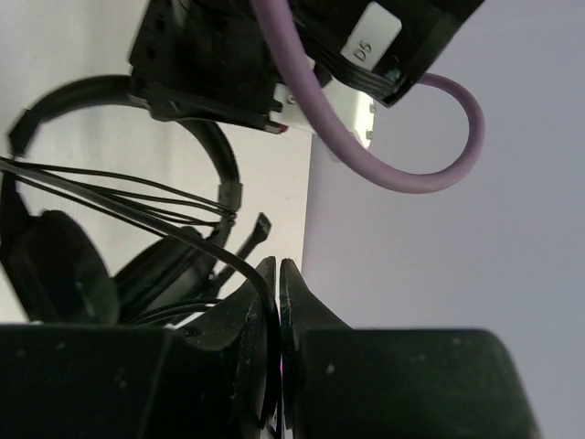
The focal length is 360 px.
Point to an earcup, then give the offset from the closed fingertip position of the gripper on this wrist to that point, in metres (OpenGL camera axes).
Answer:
[55, 270], offset (-0.132, -0.010, -0.057)

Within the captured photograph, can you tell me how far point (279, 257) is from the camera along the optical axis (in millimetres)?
702

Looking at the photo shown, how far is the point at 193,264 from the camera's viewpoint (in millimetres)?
270

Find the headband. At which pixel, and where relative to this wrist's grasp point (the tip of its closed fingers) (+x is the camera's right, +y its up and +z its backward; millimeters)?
[224,159], offset (-51, 72, -152)

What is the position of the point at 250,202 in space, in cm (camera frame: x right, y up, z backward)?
(-7.2, 3.9, -62.0)

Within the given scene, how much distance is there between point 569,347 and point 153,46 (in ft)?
2.070

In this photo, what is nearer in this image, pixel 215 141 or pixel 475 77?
pixel 215 141

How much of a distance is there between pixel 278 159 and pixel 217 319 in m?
0.601

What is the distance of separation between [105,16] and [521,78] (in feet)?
1.879

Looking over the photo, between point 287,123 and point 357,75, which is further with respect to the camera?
point 287,123

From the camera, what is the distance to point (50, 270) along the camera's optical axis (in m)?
0.206

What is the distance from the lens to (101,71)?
400mm

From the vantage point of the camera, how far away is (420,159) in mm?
630

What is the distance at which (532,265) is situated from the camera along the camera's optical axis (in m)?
0.534

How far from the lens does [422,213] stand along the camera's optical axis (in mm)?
630

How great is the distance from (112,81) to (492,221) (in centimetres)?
55.3

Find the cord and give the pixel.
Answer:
(239, 265)

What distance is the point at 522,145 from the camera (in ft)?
1.762

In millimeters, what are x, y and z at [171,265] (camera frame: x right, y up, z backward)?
(-88, -30, -259)

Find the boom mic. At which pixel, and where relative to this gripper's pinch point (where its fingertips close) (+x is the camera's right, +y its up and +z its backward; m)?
(256, 232), offset (-0.021, 0.011, -0.115)

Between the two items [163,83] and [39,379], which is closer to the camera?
[39,379]
